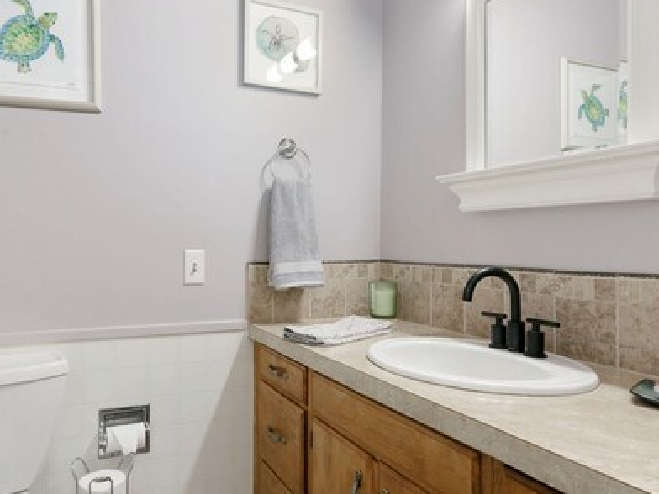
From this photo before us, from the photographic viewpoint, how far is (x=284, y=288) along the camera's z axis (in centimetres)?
171

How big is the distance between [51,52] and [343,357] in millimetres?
1276

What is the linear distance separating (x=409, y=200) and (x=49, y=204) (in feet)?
4.16

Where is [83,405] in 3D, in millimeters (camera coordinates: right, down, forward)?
(-793, 511, 1450)

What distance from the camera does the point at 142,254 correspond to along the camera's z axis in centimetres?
154

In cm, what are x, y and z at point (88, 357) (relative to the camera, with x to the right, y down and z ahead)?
(-78, 36, 146)

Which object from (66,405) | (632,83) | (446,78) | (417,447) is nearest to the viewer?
(417,447)

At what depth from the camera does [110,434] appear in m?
1.48

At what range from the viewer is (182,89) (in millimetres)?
1597

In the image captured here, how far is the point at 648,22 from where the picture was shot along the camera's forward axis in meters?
1.15

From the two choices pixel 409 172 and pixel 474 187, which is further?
pixel 409 172

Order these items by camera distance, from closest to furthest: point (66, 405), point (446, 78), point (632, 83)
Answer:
point (632, 83) → point (66, 405) → point (446, 78)

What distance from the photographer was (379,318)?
73.8 inches

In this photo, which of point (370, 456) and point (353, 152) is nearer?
point (370, 456)

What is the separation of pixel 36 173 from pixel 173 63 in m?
0.59

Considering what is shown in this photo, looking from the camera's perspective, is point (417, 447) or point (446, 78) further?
point (446, 78)

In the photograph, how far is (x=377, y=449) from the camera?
109 centimetres

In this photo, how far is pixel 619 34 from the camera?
122cm

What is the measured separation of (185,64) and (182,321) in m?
0.90

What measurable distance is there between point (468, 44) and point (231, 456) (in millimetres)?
1611

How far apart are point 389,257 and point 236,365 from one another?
0.74 meters

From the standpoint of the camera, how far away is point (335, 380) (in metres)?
1.25

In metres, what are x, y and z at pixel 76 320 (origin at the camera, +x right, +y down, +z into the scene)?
(-0.82, 0.24, 1.44)
